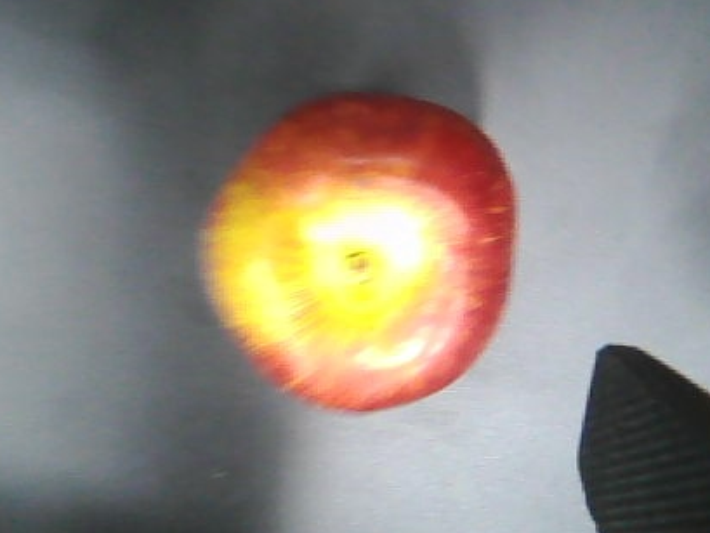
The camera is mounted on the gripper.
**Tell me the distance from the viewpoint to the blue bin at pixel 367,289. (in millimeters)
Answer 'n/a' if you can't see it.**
n/a

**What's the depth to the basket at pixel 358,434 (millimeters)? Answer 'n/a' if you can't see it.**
n/a

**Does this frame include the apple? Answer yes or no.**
yes

